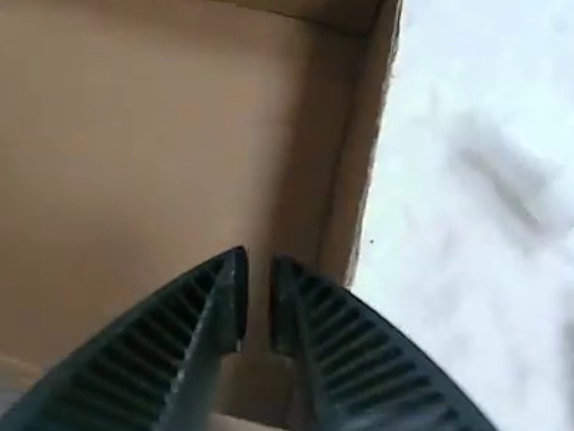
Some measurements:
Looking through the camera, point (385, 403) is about 93 mm away.
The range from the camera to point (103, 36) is 230 mm.
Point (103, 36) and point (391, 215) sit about 121 mm from each other.
